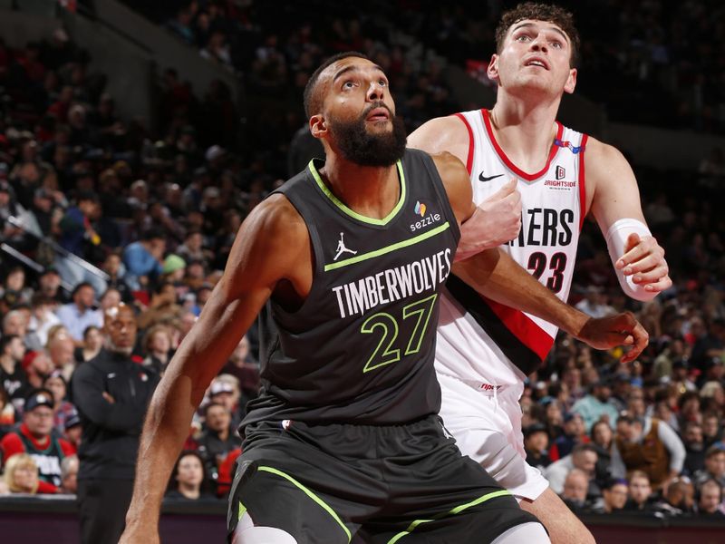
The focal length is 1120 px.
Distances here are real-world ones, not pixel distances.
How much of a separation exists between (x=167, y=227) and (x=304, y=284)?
9280 mm

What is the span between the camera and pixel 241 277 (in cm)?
323

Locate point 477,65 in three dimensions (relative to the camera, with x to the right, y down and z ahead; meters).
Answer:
(2.06, -3.70, 20.11)

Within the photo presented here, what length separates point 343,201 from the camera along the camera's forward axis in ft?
11.5

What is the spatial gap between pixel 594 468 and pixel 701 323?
5465mm

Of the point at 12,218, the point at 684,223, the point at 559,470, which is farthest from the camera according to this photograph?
the point at 684,223

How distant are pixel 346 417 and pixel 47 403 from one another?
199 inches

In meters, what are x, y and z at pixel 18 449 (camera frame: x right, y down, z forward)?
(-2.42, 1.24, 7.87)

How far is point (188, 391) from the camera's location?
10.7ft

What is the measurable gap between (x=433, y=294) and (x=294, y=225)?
0.53m

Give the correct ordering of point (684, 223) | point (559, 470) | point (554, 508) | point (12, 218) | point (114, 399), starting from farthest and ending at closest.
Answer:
1. point (684, 223)
2. point (12, 218)
3. point (559, 470)
4. point (114, 399)
5. point (554, 508)

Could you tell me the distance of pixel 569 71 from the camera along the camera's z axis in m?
4.53

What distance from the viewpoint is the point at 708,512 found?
940 centimetres

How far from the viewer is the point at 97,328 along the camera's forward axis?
9.38 meters

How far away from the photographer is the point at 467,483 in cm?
342

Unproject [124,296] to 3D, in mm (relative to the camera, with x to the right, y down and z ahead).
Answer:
(-2269, 238, 10680)

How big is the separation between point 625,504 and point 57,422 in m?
4.56

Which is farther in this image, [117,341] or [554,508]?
[117,341]

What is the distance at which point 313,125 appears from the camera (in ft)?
11.8

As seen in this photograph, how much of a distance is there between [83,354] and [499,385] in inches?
221

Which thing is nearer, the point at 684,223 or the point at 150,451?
the point at 150,451

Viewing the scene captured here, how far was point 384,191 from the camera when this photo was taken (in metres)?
3.55

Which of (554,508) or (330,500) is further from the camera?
(554,508)
